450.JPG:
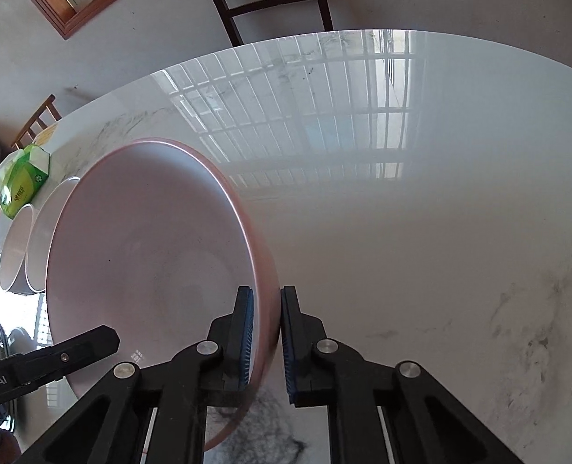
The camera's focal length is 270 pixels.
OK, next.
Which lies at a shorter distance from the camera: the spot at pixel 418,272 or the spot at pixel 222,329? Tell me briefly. It's the spot at pixel 222,329.
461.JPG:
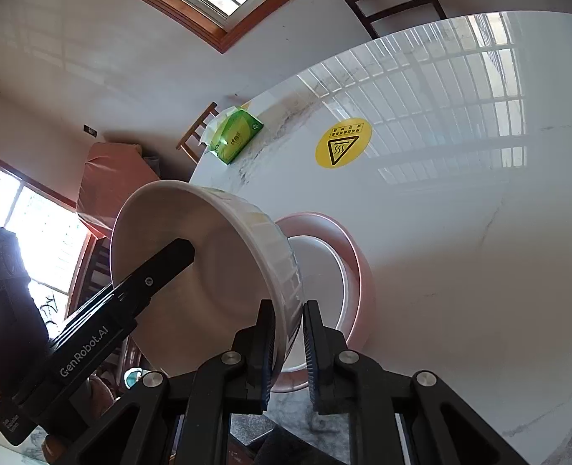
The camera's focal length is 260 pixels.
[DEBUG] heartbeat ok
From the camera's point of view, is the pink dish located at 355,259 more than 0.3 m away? no
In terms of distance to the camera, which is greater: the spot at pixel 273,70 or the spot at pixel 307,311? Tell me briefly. The spot at pixel 273,70 is deeper.
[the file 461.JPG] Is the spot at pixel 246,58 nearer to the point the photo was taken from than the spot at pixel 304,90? no
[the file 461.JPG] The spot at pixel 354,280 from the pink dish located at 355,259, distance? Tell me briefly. Just about 0.014 m.
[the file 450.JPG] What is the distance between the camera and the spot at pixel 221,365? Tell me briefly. It's 0.071 m away.
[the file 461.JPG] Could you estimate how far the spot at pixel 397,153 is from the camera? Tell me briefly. Roughly 0.268 m.
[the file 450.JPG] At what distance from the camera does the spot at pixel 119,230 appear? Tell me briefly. 0.154 m, roughly.
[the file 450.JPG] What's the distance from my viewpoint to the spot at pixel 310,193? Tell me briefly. About 0.193 m from the camera.
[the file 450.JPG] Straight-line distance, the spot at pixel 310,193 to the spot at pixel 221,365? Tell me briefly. Best guess: 0.143 m.
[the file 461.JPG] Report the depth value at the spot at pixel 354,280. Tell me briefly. Close to 0.168 m.
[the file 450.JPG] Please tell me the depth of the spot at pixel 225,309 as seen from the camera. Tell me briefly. I'd estimate 0.151 m.
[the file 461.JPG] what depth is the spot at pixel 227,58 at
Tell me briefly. The depth is 1.091 m.
